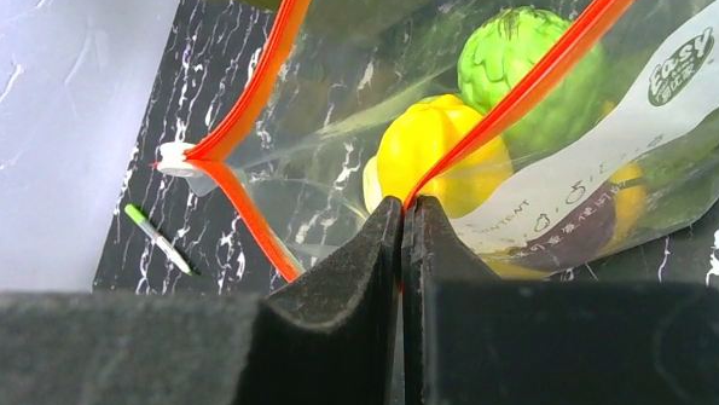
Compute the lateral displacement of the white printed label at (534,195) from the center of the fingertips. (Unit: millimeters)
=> Maybe 40 mm to the right.
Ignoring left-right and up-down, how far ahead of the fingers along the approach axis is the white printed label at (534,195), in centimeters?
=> 0.9 cm.
